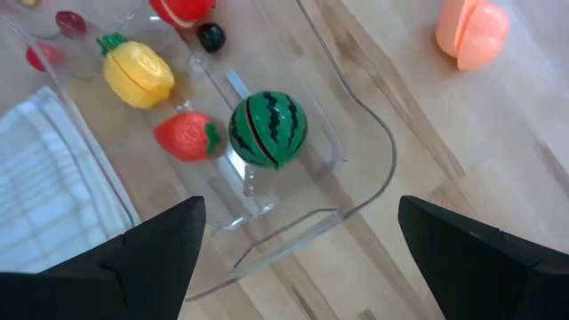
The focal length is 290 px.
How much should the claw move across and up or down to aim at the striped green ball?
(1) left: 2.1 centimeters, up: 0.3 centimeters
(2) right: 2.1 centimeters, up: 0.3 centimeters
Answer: (1) left: 2.1 centimeters, up: 0.3 centimeters
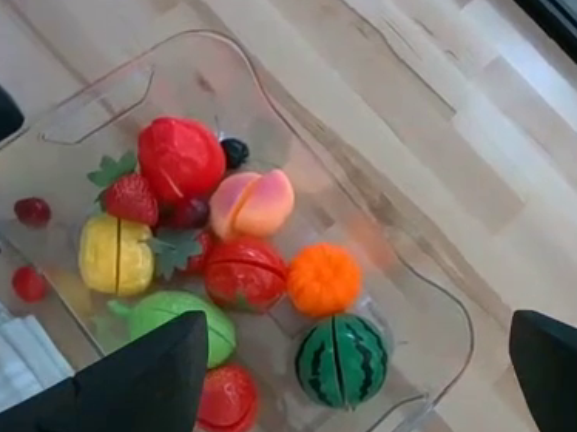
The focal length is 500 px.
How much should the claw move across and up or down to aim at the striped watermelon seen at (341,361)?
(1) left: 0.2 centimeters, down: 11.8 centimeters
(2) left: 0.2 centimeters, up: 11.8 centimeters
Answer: (1) left: 0.2 centimeters, down: 11.8 centimeters
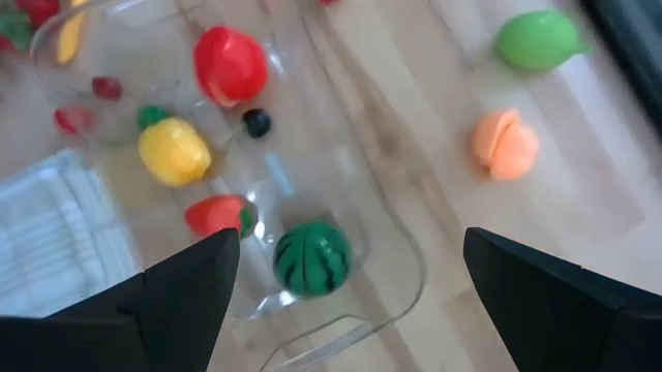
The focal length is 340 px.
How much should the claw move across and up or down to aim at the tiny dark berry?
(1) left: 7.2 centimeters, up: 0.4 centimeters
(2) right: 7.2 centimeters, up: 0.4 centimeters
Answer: (1) left: 7.2 centimeters, up: 0.4 centimeters
